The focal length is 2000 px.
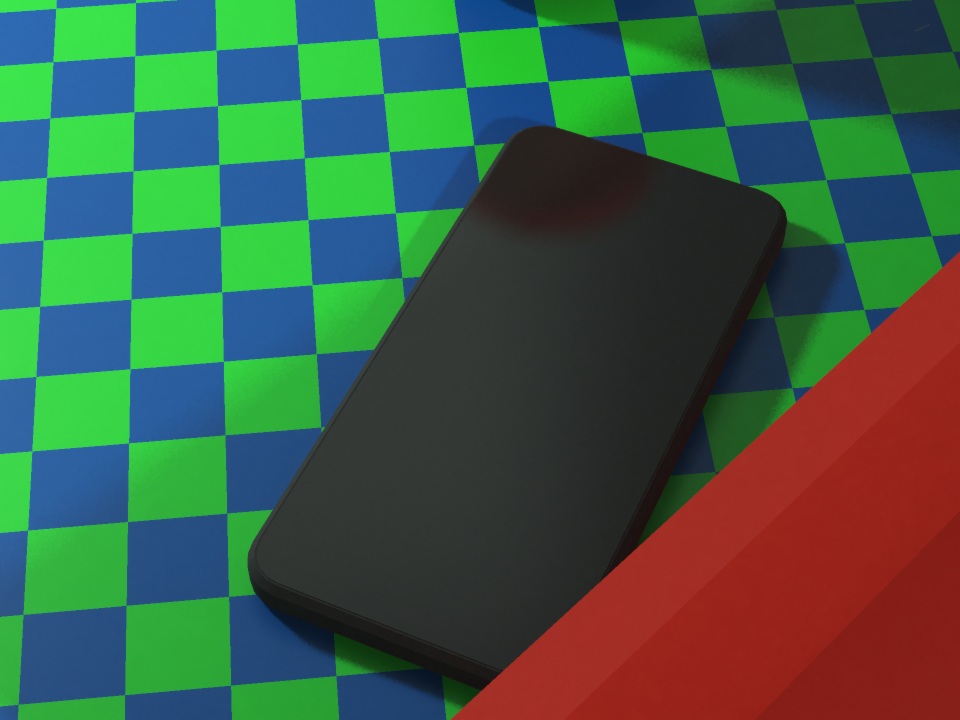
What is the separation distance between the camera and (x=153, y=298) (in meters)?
0.447

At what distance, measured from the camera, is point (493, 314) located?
0.432 metres

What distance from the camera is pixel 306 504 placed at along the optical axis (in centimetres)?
40.1

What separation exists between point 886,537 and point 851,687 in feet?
0.098

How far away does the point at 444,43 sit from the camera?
0.500 m

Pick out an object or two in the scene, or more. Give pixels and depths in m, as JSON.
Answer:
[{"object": "phone", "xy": [520, 405], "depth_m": 0.416}]

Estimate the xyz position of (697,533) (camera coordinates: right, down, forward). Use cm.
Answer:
(3.4, 2.7, 31.5)

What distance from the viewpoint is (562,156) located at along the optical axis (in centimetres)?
46.3

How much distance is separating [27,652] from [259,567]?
0.048m

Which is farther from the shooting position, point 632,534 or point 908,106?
point 908,106

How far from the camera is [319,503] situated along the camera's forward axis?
1.315 ft

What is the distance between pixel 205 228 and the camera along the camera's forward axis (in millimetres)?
460

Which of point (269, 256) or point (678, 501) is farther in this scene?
point (269, 256)

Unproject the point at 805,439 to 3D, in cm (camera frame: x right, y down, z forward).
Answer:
(5.3, 1.3, 32.6)

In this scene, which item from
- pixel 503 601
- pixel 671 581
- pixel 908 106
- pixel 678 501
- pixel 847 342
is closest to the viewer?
pixel 671 581

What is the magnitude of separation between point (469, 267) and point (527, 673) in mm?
157

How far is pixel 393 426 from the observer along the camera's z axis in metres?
0.413

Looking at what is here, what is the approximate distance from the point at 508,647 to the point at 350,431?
2.39 inches
